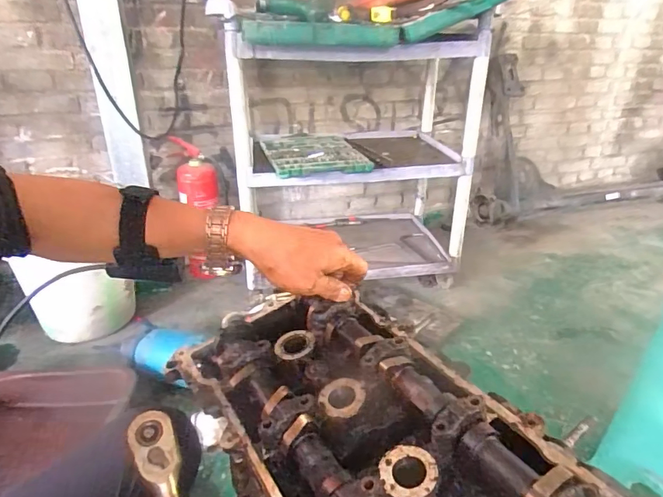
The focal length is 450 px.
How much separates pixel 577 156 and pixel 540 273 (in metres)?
0.836

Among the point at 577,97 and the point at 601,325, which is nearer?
the point at 601,325

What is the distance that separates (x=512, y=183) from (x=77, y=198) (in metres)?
1.893

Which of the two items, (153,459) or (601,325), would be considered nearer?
(153,459)

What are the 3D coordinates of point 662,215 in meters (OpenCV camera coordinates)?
(1.528, -0.151, 2.031)

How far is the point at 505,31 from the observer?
5.807 ft

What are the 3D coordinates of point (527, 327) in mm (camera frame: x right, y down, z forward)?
(600, 241, 1360)

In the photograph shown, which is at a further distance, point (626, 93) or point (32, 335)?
point (626, 93)

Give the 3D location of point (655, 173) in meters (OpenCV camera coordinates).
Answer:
(1.703, -0.393, 2.307)

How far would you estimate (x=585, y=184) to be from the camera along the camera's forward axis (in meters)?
2.197

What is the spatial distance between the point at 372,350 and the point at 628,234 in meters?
2.001

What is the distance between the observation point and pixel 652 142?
7.358ft

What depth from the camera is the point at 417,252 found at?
1.563 meters

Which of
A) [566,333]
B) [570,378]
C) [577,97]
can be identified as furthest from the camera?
[577,97]

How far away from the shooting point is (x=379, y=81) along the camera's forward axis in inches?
65.97

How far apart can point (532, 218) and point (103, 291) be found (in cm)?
170.9

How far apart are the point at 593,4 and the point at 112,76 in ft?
6.206

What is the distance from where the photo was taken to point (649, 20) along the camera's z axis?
6.229 ft

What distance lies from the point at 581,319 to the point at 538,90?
3.619ft

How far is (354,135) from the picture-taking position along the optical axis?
63.69 inches

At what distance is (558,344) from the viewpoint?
128.2 centimetres

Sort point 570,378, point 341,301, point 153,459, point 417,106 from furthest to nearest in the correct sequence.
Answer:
point 417,106
point 570,378
point 341,301
point 153,459

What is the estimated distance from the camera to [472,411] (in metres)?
0.318
